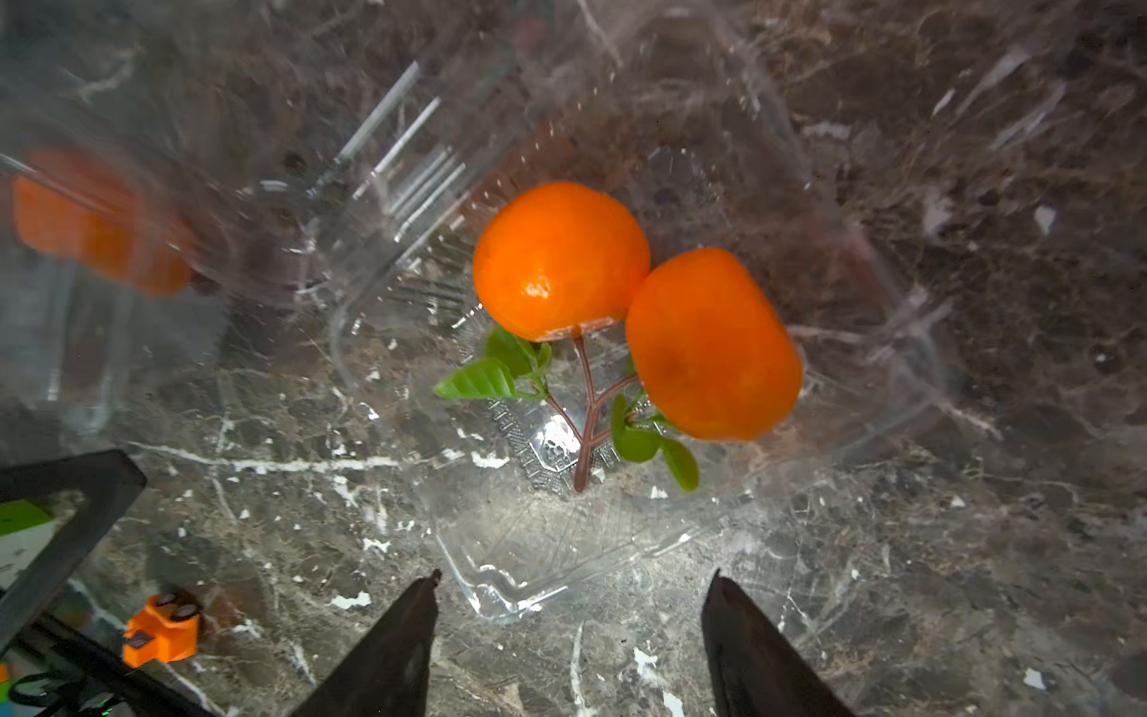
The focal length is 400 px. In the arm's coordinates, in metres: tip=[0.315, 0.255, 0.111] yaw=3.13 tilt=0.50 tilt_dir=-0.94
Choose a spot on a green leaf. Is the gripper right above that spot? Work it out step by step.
Green leaf: pixel (683, 464)
Going straight down, the gripper lands at: (634, 470)
Offset right in the image ≈ 0.024 m
Offset up in the image ≈ 0.015 m
Image right, in the arm's axes = (cos(yaw), sin(yaw)) = (cos(3.13), sin(3.13)) = (-1.000, 0.012)
Image up, in the arm's axes = (-sin(yaw), cos(yaw)) = (-0.012, -1.000)
Move = offset right × image right + offset up × image up = 0.024 × (-1.000, 0.012) + 0.015 × (-0.012, -1.000) = (-0.024, -0.015) m
Goal = tip + move = (0.315, 0.255) + (-0.024, -0.015) = (0.291, 0.240) m
Length of the move = √((-0.024)² + (-0.015)²) = 0.028 m
Lined up (within 0.02 m)? 0.028 ≥ 0.02, so no
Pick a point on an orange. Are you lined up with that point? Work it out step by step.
Orange: pixel (711, 345)
Going straight down, the gripper lands at: (634, 470)
Offset right in the image ≈ 0.031 m
Offset up in the image ≈ 0.055 m
Image right, in the arm's axes = (cos(yaw), sin(yaw)) = (cos(3.13), sin(3.13)) = (-1.000, 0.012)
Image up, in the arm's axes = (-sin(yaw), cos(yaw)) = (-0.012, -1.000)
Move = offset right × image right + offset up × image up = 0.031 × (-1.000, 0.012) + 0.055 × (-0.012, -1.000) = (-0.032, -0.055) m
Goal = tip + move = (0.315, 0.255) + (-0.032, -0.055) = (0.283, 0.200) m
Length of the move = √((-0.032)² + (-0.055)²) = 0.064 m
Lined up (within 0.02 m)? 0.064 ≥ 0.02, so no
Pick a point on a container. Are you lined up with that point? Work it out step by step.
Container: pixel (623, 98)
Going straight down, the gripper lands at: (634, 470)
Offset right in the image ≈ -0.006 m
Offset up in the image ≈ 0.152 m
Image right, in the arm's axes = (cos(yaw), sin(yaw)) = (cos(3.13), sin(3.13)) = (-1.000, 0.012)
Image up, in the arm's axes = (-sin(yaw), cos(yaw)) = (-0.012, -1.000)
Move = offset right × image right + offset up × image up = -0.006 × (-1.000, 0.012) + 0.152 × (-0.012, -1.000) = (0.004, -0.152) m
Goal = tip + move = (0.315, 0.255) + (0.004, -0.152) = (0.319, 0.103) m
Length of the move = √(0.004² + (-0.152)²) = 0.152 m
Lined up (within 0.02 m)? 0.152 ≥ 0.02, so no
